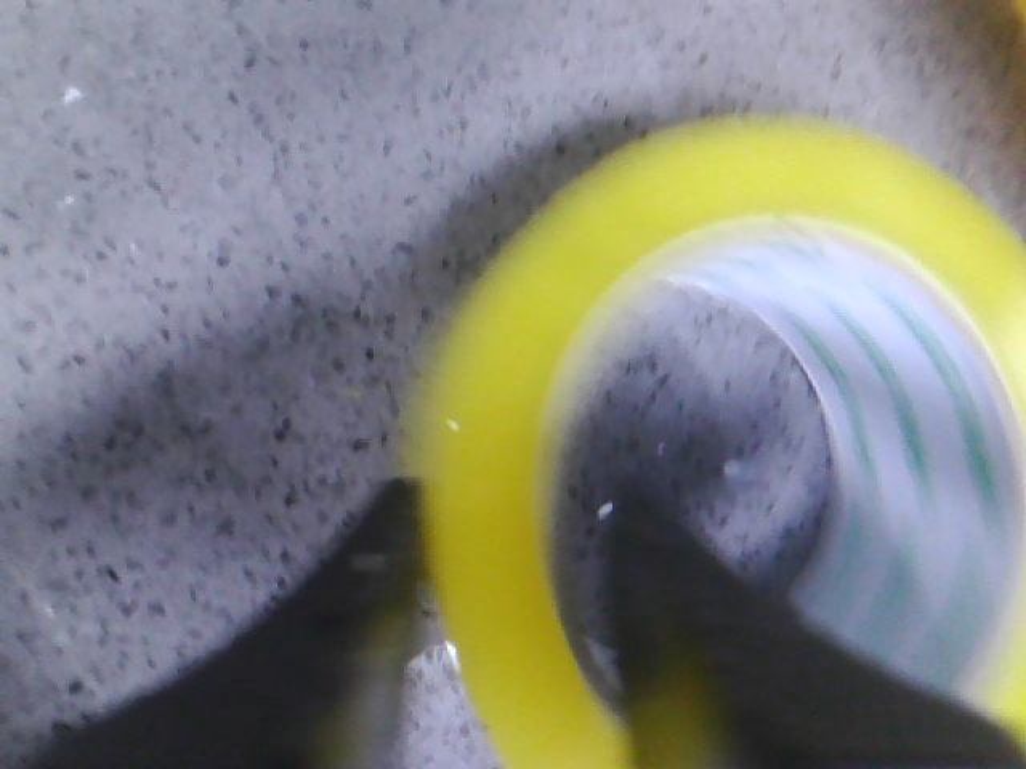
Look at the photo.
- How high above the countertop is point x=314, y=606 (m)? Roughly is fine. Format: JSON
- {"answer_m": 0.06}
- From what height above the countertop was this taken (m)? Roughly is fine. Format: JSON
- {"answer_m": 0.15}
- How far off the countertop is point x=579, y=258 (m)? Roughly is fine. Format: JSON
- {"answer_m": 0.04}
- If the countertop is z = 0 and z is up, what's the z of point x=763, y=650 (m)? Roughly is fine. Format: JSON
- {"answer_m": 0.08}
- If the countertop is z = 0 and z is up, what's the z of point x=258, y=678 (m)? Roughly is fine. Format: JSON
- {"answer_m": 0.07}
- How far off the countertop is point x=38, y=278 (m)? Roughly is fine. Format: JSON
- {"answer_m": 0.00}
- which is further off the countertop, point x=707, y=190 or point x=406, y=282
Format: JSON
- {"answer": "point x=707, y=190"}
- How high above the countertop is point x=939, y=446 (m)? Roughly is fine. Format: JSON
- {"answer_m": 0.03}
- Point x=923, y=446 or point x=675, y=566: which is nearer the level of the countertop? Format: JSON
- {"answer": "point x=923, y=446"}
